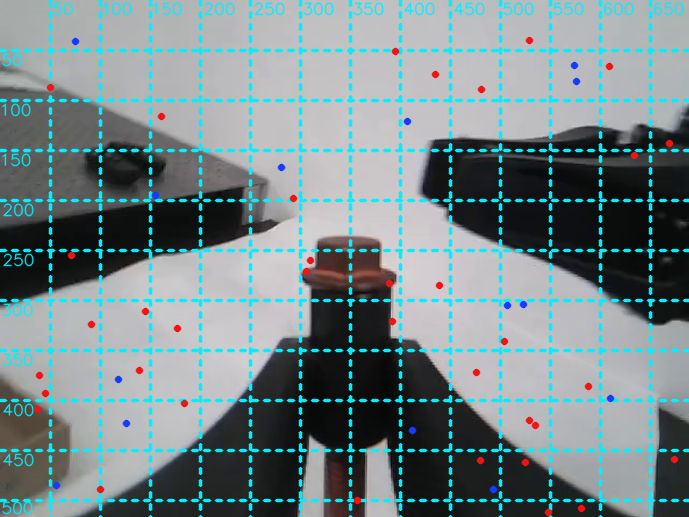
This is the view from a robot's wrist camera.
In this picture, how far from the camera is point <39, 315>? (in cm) Around 49.0 cm.
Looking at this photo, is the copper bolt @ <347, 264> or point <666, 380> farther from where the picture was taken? The more distant is point <666, 380>.
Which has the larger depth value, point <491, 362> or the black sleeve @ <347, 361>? Point <491, 362> is the more distant one.
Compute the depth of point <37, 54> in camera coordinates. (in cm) Its depth is about 109.3 cm.
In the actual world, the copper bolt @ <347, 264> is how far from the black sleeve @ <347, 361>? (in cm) The distance is about 1.9 cm.
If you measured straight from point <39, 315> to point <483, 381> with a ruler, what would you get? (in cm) Looks like 42.8 cm.
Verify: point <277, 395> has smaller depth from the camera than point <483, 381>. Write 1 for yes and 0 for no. 1
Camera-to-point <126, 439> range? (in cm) Depth: 39.5 cm.
